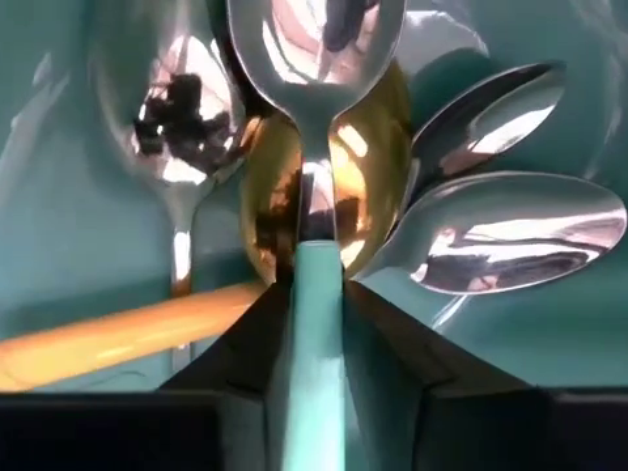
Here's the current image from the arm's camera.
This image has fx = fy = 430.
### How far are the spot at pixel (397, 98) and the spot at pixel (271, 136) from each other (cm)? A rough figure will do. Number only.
4

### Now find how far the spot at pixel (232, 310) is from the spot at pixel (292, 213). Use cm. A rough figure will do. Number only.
3

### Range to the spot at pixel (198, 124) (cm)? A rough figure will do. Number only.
12

